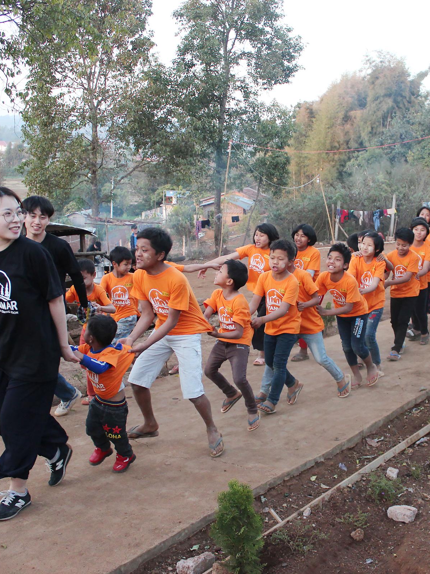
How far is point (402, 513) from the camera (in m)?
3.63
